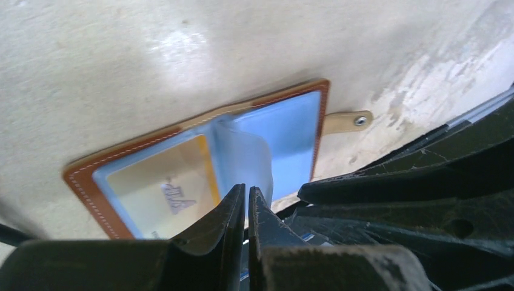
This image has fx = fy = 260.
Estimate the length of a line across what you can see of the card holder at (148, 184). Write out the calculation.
Physical size ≈ 22.2 cm
Edge pixels: (88, 209), (370, 113)
Size in the image = √((370 - 88)² + (209 - 113)²) = 298 px
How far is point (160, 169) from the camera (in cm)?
14.7
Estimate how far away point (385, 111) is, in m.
0.265
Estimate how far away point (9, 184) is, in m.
0.111
